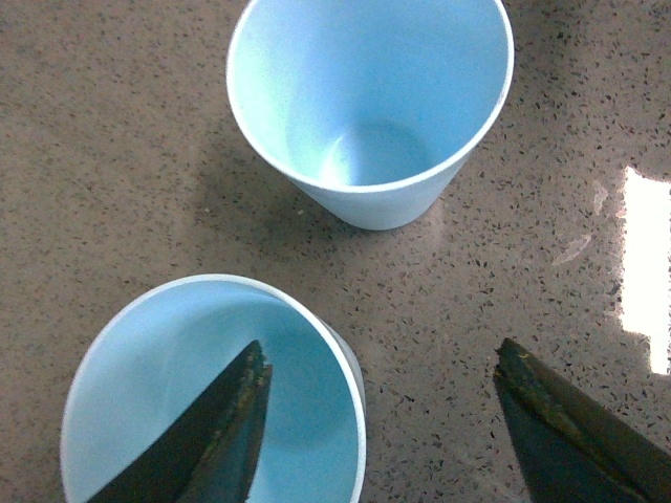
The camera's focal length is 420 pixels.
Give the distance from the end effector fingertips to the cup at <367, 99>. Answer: Close to 4.6 inches.
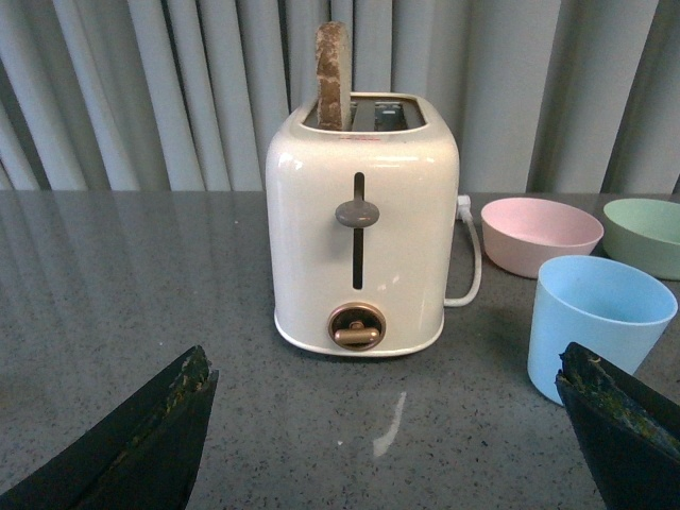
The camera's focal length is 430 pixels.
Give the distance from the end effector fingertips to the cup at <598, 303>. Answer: Close to 10.5 inches.
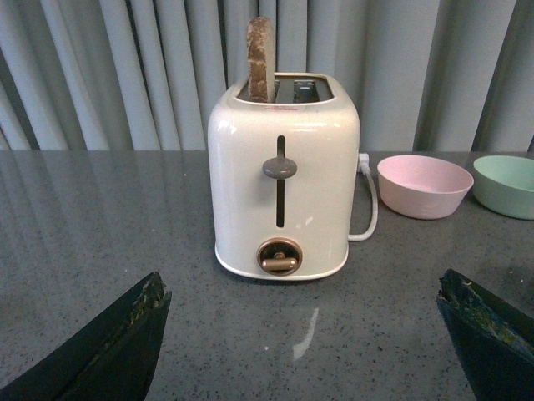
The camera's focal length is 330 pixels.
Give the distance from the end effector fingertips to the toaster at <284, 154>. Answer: Close to 6.2 inches.
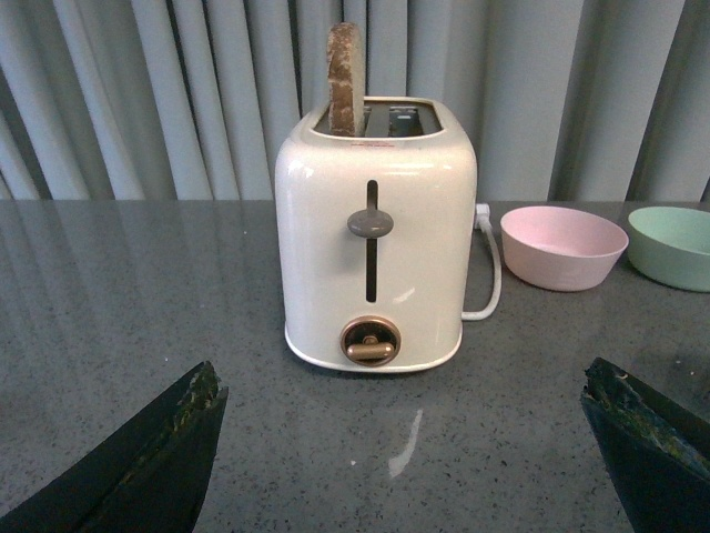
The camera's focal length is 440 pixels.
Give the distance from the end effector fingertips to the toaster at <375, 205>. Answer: Close to 6.1 inches.
